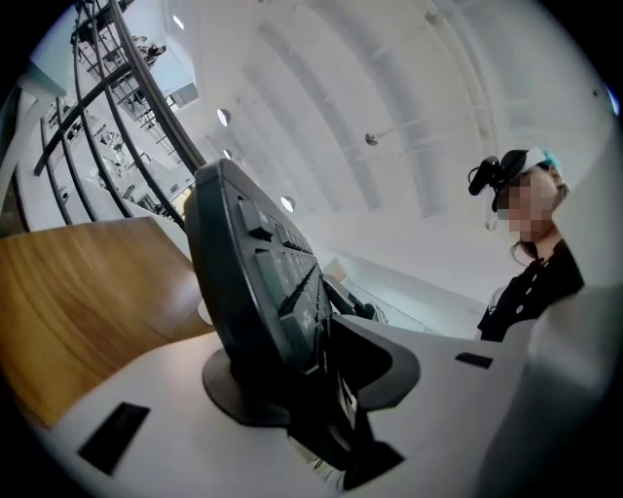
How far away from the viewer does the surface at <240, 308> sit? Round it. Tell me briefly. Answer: From where the picture was taken, the surface at <240, 308> is about 2 in away.
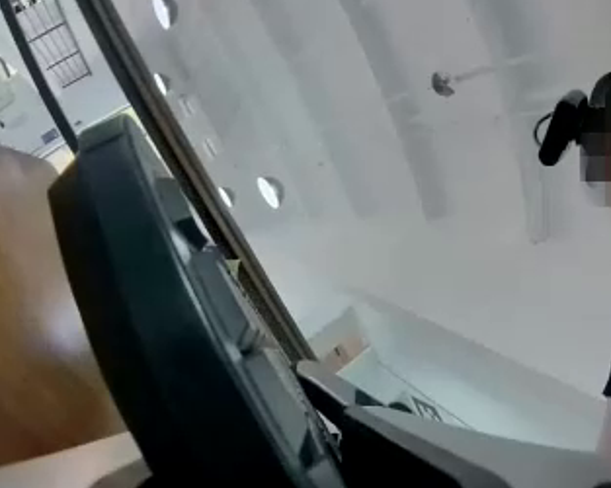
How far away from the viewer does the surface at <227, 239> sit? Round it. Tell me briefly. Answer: From where the picture was taken, the surface at <227, 239> is about 29 in away.
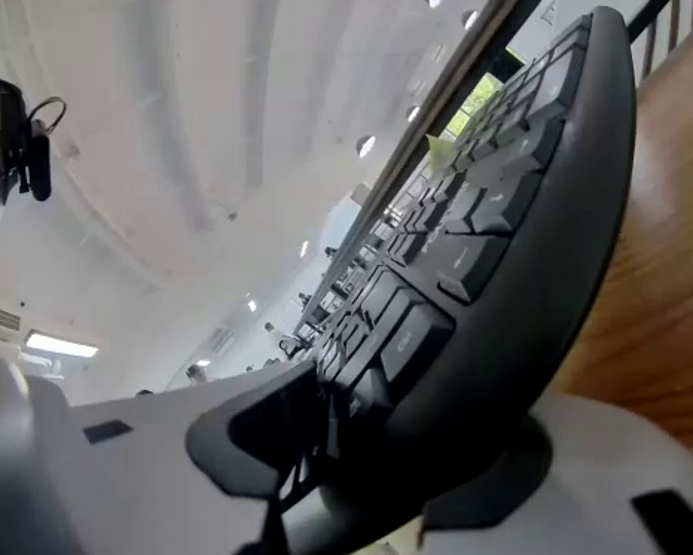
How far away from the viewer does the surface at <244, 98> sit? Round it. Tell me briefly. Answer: From where the picture was taken, the surface at <244, 98> is about 102 in away.
